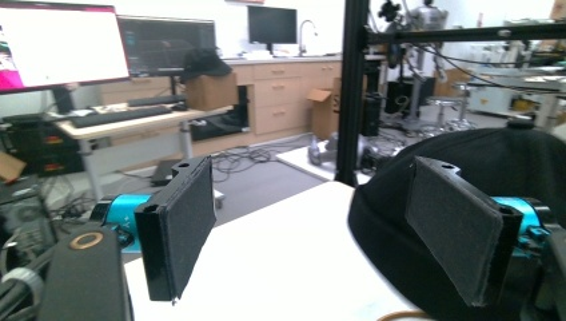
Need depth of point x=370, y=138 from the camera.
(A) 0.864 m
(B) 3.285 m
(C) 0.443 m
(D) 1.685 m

(B) 3.285 m

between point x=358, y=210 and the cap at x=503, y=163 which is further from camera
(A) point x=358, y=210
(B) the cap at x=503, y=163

(A) point x=358, y=210

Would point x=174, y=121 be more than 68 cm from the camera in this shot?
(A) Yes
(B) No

(A) Yes

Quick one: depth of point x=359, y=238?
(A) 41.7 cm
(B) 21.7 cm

(B) 21.7 cm

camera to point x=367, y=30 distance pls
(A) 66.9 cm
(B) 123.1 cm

(B) 123.1 cm

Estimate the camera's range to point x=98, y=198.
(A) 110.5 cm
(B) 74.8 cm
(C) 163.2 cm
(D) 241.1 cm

(C) 163.2 cm

